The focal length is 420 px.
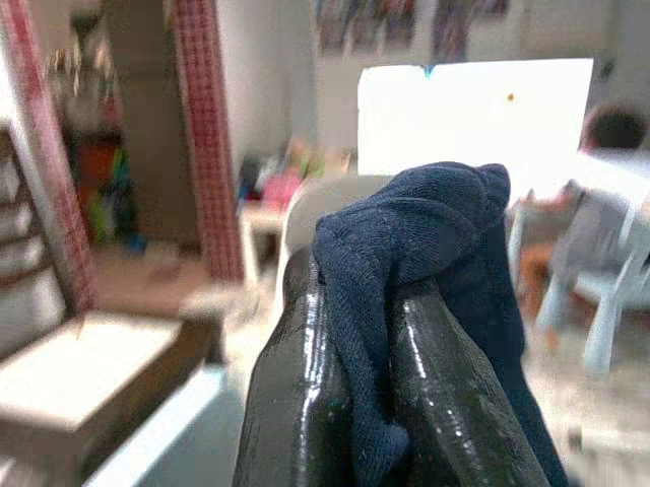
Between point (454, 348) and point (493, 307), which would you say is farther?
point (493, 307)

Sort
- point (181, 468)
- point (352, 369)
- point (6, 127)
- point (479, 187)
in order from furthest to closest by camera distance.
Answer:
point (6, 127), point (181, 468), point (479, 187), point (352, 369)

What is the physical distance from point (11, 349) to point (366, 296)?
1061 mm

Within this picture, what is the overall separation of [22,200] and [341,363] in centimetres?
113.3

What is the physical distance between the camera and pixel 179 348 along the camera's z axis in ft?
2.699

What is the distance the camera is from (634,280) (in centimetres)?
128.4

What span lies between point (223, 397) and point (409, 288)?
14.77 inches

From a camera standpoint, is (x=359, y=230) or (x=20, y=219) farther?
(x=20, y=219)

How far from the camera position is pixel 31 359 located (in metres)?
0.825

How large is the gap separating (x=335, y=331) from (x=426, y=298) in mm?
18

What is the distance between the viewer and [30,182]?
0.955m

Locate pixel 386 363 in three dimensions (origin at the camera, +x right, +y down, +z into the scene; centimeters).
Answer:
(0.9, 1.9, 6.3)

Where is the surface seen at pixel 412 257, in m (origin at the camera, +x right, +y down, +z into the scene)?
(0.016, 0.003, 0.075)

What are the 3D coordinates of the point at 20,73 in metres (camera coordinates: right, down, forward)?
(-0.730, -0.403, 0.968)

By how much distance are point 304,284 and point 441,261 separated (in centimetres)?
2.8

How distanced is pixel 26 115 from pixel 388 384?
1200 mm

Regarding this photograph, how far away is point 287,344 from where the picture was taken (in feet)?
0.202

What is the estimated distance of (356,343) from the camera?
0.062 meters

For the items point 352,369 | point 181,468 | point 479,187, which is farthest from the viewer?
point 181,468

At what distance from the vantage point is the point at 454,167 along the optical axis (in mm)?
92

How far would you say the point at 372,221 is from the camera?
0.077 meters

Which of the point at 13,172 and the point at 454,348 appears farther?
the point at 13,172

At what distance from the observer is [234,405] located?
0.416 m
